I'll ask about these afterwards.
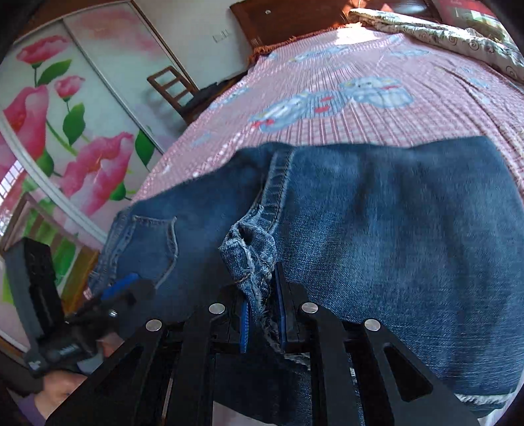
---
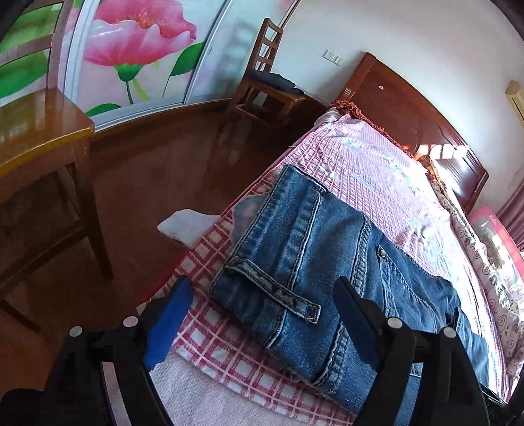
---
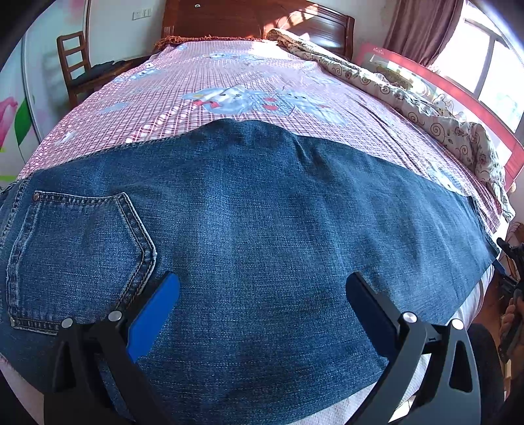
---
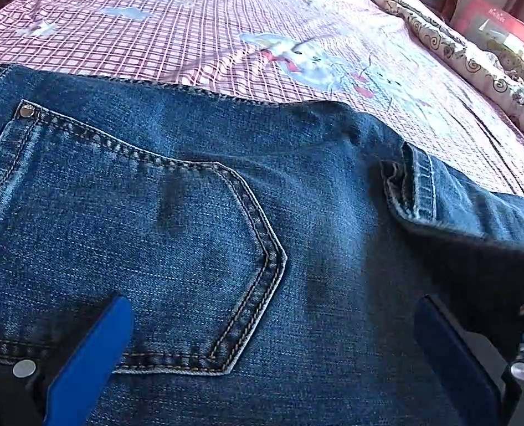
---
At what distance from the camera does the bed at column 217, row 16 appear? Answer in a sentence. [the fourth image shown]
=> Seen from the camera, the bed at column 217, row 16 lies at a depth of 38 centimetres.
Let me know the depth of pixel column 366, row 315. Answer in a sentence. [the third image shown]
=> The depth at pixel column 366, row 315 is 8 centimetres.
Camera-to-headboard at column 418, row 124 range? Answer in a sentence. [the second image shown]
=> Measured from the camera, the headboard at column 418, row 124 is 138 centimetres away.
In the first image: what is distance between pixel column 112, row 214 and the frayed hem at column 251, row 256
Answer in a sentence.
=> The vector from pixel column 112, row 214 to the frayed hem at column 251, row 256 has a length of 128 centimetres.
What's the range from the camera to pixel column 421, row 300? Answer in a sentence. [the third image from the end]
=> From the lens, pixel column 421, row 300 is about 16 centimetres away.
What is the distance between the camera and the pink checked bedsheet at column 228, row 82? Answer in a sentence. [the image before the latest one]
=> As far as I can tell, the pink checked bedsheet at column 228, row 82 is 37 centimetres from the camera.
